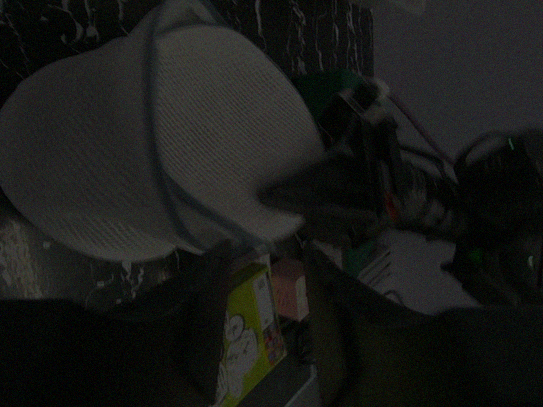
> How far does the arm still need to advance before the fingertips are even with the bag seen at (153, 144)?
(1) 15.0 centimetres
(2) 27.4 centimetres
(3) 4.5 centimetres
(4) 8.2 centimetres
3
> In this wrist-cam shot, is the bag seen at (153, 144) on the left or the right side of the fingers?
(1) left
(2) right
1
